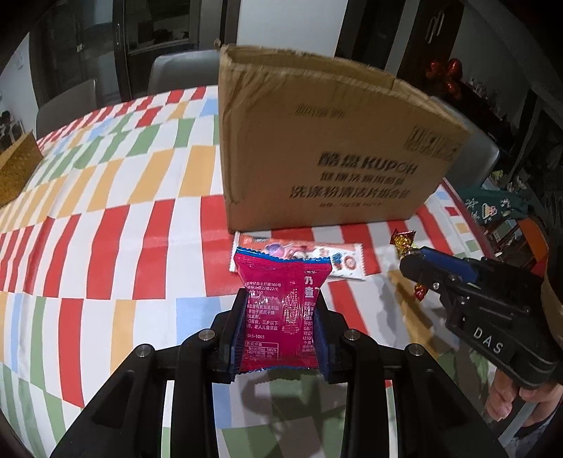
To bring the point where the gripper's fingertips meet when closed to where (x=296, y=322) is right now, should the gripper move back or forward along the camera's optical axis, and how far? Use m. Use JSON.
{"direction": "back", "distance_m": 0.023}

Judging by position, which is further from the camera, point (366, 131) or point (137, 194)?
point (137, 194)

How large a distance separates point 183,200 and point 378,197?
209mm

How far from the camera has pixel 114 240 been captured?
18.5cm

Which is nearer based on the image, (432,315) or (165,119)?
(432,315)

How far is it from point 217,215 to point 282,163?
104 mm

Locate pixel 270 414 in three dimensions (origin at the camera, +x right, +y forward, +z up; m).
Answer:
(-0.006, 0.124, -0.131)

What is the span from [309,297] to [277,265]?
1.02 inches

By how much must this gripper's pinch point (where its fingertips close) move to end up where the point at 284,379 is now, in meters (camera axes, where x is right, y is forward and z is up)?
(0.004, 0.011, -0.073)

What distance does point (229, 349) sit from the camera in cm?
7.2

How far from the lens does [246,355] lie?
0.105 m

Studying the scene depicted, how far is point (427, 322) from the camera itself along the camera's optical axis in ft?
0.584

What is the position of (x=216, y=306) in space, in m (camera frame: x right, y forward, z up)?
(-0.052, 0.168, -0.055)

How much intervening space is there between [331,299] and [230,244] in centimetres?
10.7

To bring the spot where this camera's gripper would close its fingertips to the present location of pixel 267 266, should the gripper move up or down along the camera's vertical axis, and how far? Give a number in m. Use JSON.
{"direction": "up", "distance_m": 0.019}

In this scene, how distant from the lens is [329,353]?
72mm

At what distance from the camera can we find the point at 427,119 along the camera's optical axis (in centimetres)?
11.9

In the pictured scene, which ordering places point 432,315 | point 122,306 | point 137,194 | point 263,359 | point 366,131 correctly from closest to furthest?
point 263,359 → point 366,131 → point 122,306 → point 432,315 → point 137,194

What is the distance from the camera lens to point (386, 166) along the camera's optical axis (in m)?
0.160

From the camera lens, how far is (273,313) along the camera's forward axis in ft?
0.360

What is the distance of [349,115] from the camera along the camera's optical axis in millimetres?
116

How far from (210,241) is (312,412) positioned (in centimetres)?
17.8

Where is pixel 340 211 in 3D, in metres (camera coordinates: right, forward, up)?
(0.061, 0.208, 0.028)

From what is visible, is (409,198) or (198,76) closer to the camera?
(409,198)

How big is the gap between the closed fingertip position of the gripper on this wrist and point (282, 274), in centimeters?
2.0

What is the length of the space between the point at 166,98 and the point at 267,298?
56.3 centimetres

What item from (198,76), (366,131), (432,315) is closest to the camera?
(366,131)
